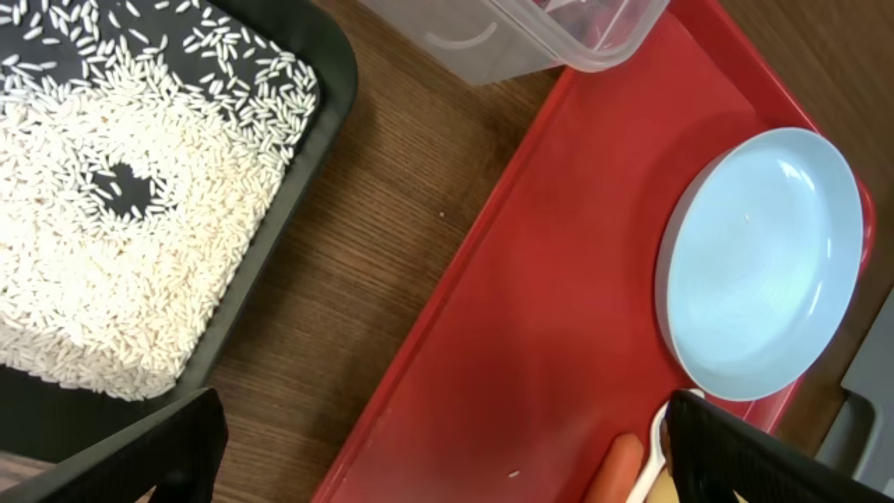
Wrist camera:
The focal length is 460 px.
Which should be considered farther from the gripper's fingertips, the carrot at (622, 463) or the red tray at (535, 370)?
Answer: The carrot.
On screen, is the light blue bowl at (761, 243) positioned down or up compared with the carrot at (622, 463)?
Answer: Up.
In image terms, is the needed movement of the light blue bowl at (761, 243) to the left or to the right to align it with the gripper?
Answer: Left.
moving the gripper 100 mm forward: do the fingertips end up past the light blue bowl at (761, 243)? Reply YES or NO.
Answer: NO.
